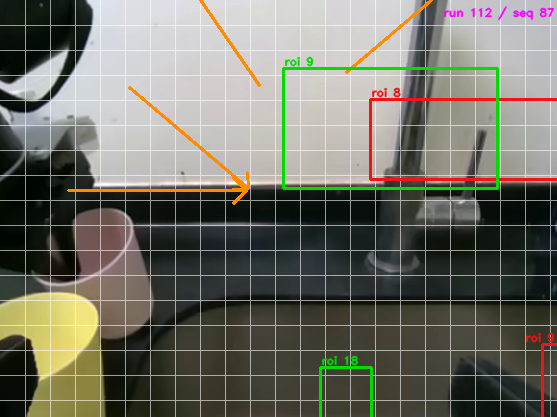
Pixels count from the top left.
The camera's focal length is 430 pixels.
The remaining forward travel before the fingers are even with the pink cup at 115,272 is 0.169 m.
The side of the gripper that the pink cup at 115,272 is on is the left.
